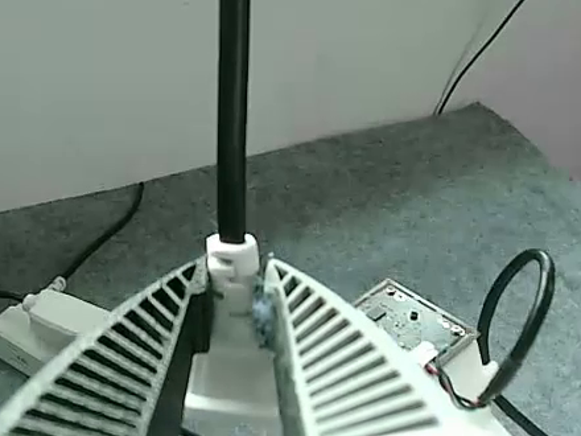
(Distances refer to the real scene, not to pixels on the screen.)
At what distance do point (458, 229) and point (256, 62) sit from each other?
0.231m

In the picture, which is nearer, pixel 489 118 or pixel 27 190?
pixel 27 190

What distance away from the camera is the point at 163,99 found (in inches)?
18.35

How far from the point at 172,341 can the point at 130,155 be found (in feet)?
1.309

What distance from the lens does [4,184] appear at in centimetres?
43.4

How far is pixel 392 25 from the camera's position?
1.855 feet

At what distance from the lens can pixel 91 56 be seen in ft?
1.336

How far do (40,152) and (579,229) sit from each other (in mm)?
481

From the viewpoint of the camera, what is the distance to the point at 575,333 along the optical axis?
0.474 m

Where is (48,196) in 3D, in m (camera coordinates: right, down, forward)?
(-0.192, -0.017, 0.462)

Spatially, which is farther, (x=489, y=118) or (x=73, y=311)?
(x=489, y=118)

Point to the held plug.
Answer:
[226, 383]

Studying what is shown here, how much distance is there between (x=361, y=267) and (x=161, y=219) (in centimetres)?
16.4

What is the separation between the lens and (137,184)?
504mm

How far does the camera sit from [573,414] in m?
0.416

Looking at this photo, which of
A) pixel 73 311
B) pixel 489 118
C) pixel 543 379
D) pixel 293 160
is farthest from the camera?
pixel 489 118

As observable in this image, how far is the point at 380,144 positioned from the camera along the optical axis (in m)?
0.626

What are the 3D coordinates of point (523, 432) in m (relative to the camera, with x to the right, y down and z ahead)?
(0.147, 0.135, 0.397)
